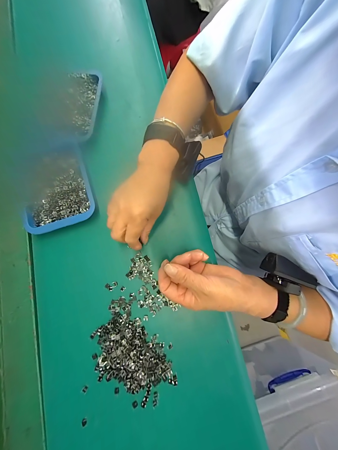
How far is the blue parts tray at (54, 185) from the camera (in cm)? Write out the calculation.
Edge pixels: (58, 149), (58, 229)
Physical size: about 13.8 cm
Size in pixels = 229 - 149 = 80 px
Focal length: about 170 px
Depth = focal length * physical size / size in pixels = 170 * 13.8 / 80 = 29.3 cm
